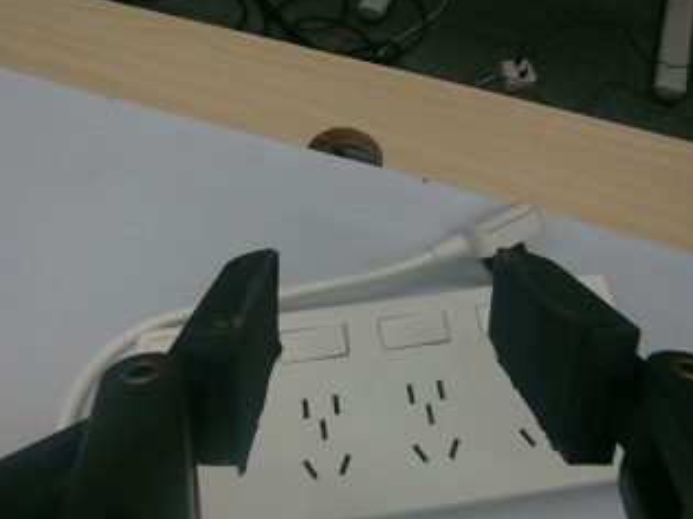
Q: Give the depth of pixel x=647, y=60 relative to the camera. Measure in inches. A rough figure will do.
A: That's 44 in.
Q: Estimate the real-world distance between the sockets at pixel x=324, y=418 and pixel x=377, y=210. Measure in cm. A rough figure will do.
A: About 12 cm, straight-line.
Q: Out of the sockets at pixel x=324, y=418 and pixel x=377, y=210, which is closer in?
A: Looks like the sockets at pixel x=324, y=418.
